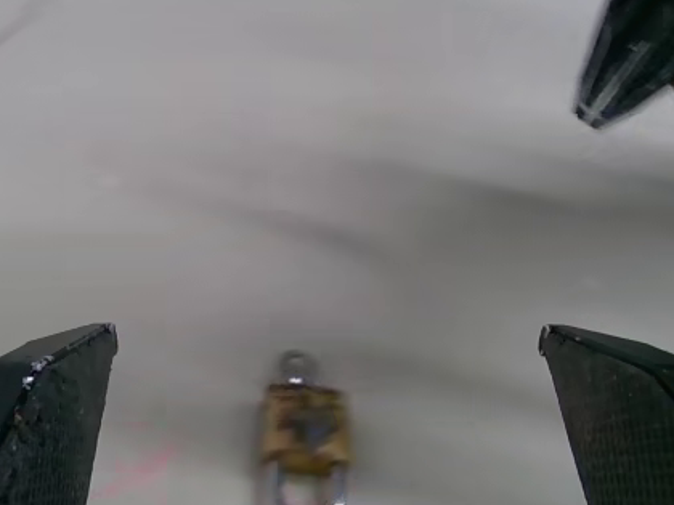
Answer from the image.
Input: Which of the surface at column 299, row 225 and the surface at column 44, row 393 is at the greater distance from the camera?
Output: surface at column 299, row 225
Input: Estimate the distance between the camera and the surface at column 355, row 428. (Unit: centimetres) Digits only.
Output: 17.9
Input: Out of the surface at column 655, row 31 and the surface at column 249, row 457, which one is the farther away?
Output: surface at column 249, row 457
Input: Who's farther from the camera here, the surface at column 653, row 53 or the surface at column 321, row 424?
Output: surface at column 321, row 424
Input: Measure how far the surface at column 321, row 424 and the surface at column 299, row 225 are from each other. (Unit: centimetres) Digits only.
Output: 9.6
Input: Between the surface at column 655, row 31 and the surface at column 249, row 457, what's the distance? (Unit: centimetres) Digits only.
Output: 13.8
